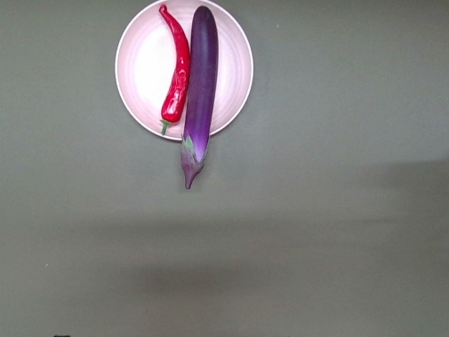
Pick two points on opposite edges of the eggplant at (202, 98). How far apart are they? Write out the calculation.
True span ≈ 3.8 cm
Edges: (187, 97), (214, 99)
Apparent span = sqrt((214 - 187)^2 + (99 - 97)^2) = 27 px
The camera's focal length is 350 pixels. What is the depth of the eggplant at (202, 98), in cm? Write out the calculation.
Depth = focal length * true span / apparent span = 350 * 3.8 / 27 = 49.3 cm
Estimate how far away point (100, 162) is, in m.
0.53
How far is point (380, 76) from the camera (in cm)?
51.3
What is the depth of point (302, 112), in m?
0.52
